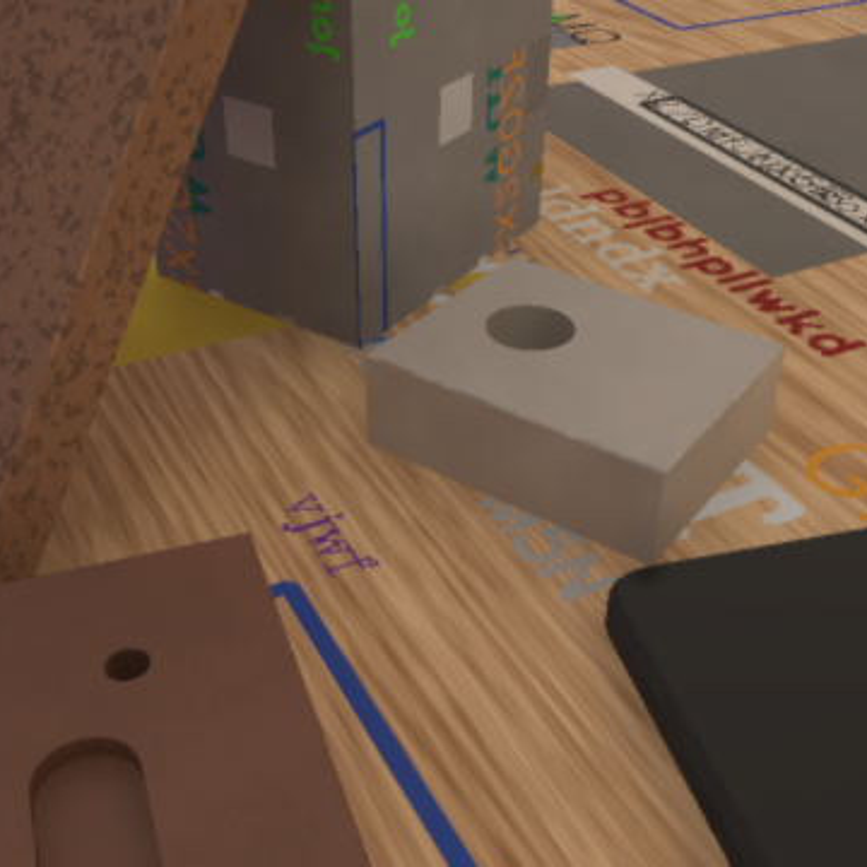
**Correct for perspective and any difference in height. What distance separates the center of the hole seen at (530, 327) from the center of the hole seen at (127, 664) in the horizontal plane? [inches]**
4.5

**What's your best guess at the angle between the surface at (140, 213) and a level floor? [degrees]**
90

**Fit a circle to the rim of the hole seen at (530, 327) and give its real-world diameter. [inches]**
0.7

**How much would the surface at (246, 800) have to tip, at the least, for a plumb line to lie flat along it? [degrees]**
90

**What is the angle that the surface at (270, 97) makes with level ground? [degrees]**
90

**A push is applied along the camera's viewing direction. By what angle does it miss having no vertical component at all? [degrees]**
35

